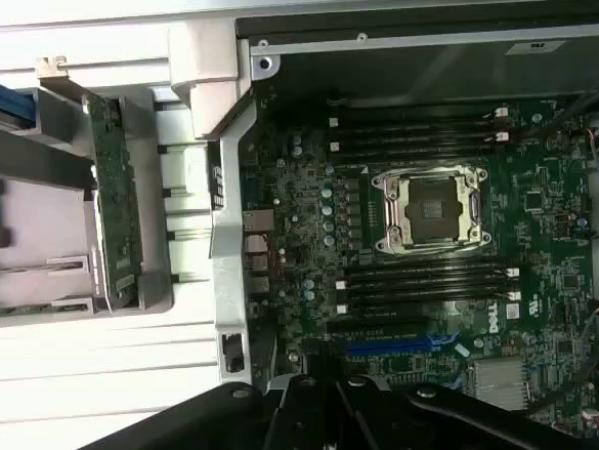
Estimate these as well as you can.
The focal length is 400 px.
Prompt: dist the surface at (x=4, y=40) to the surface at (x=365, y=345)?
Options: 43.2 cm | 78.8 cm
Response: 43.2 cm

Prompt: dist the surface at (x=22, y=327) to the surface at (x=343, y=106)?
Options: 14.9 cm | 23.1 cm | 54.9 cm | 35.6 cm
Response: 35.6 cm

Prompt: dist the surface at (x=396, y=443) to the surface at (x=509, y=292)?
Options: 32.1 cm | 57.5 cm
Response: 32.1 cm

Prompt: Give the depth of the surface at (x=4, y=40) relative to the camera.
Options: 61.1 cm | 37.3 cm
Response: 37.3 cm

Prompt: How far back from the lens is the surface at (x=365, y=345)?
Options: 35.2 cm | 54.7 cm
Response: 35.2 cm

Prompt: What's the range from the camera to the surface at (x=404, y=177)?
Options: 16.5 cm | 35.0 cm
Response: 35.0 cm

Prompt: Find the depth of the surface at (x=396, y=443).
Options: 3.6 cm | 0.8 cm | 1.7 cm | 7.7 cm
Response: 7.7 cm

